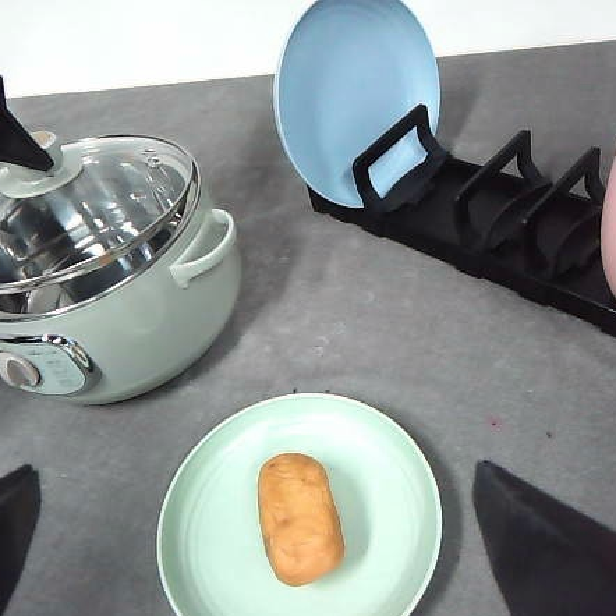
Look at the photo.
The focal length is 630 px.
**What is the true length of the potato at <300, 517>, not its size in pixels? (in inches) Return JSON.**
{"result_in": 3.4}

**Which one's further back, the green plate at <205, 551> or the blue plate at <350, 91>? Return JSON.**
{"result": "blue plate"}

**Does the potato at <300, 517> measure less than 1 inch from side to side? Return JSON.**
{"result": false}

**depth from camera for the potato at <300, 517>
(in inches) Return JSON.**
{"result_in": 16.0}

